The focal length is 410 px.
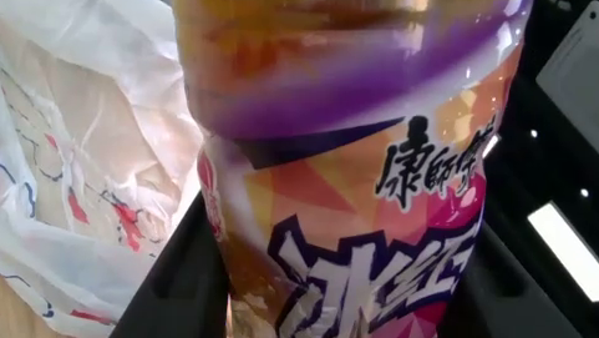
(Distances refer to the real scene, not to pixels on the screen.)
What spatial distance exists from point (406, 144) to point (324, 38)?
2.0 cm

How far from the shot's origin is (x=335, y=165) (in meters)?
0.064

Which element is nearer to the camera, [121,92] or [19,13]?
[19,13]

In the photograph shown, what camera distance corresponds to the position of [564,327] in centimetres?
7.2

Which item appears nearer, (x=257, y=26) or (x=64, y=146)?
(x=257, y=26)

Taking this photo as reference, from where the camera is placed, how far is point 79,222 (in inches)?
10.54

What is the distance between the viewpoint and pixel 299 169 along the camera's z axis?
0.213ft

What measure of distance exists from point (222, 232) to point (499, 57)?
0.058m

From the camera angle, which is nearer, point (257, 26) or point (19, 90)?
point (257, 26)

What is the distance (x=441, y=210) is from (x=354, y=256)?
0.67 inches

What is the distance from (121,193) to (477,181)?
35.1 cm

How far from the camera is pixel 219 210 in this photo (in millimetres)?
78

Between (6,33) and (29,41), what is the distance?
27 mm

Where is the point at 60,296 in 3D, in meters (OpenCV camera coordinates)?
(-0.109, 0.058, 0.180)

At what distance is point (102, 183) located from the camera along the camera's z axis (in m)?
0.344

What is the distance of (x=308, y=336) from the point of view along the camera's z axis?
8.1 cm

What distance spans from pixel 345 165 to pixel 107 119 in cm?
38.2

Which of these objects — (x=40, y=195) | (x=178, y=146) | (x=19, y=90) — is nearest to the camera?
(x=40, y=195)

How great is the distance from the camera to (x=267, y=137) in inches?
2.53

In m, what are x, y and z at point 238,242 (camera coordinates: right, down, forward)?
(-0.012, 0.014, 0.078)

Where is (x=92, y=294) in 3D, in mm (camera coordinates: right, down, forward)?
(-102, 62, 196)

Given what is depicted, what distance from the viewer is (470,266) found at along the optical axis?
86mm

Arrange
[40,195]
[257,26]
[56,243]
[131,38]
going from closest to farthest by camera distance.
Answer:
[257,26] → [56,243] → [40,195] → [131,38]
